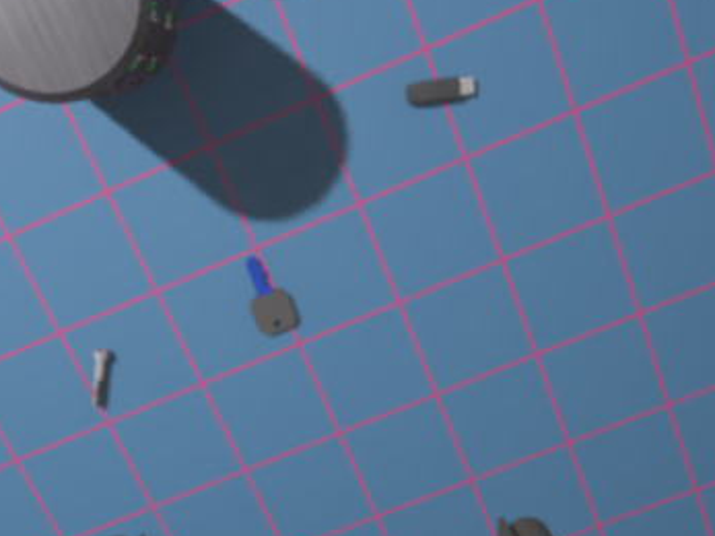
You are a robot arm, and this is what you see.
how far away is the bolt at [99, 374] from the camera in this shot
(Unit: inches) 15.9in
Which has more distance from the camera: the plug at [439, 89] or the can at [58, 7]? The plug
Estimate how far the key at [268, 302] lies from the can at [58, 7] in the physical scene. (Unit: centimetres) 19.1cm
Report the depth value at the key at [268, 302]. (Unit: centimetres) 41.0cm
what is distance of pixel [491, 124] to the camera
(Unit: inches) 16.0in
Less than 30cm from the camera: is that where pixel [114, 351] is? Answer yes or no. No
